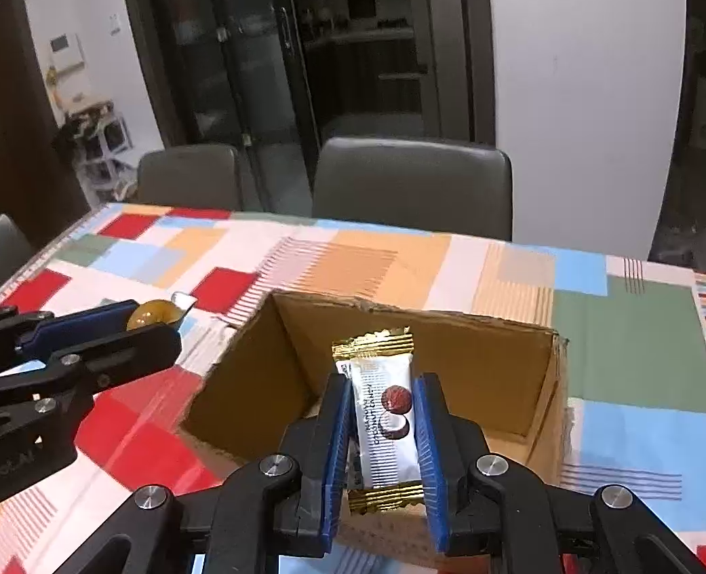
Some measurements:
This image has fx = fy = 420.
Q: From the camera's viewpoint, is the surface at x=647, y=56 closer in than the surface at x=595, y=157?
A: Yes
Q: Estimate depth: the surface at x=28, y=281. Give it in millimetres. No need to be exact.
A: 792 mm
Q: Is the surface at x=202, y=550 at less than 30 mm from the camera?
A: No
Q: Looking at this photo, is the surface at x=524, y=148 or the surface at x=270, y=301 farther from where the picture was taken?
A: The surface at x=524, y=148
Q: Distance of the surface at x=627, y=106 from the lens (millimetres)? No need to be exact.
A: 973 mm
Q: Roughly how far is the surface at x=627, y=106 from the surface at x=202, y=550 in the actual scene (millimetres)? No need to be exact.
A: 1375 mm
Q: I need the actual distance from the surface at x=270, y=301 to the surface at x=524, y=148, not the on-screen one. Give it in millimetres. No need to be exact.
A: 1173 mm
